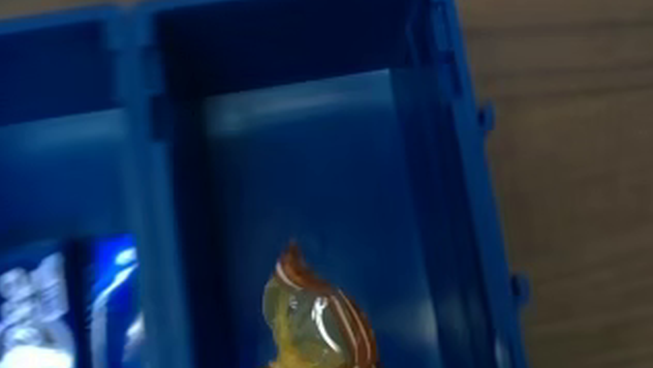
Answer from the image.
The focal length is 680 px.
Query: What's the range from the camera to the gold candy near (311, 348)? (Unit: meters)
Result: About 0.083 meters.
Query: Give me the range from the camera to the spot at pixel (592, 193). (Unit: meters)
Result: I'd estimate 0.290 meters.
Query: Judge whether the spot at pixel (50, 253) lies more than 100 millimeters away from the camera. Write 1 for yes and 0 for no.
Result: 1
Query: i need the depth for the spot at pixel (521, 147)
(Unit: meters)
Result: The depth is 0.293 meters.
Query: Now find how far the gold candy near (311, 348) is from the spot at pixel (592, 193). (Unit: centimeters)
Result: Around 23.7 centimeters, point to point.
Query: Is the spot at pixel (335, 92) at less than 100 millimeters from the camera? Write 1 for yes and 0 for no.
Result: 0
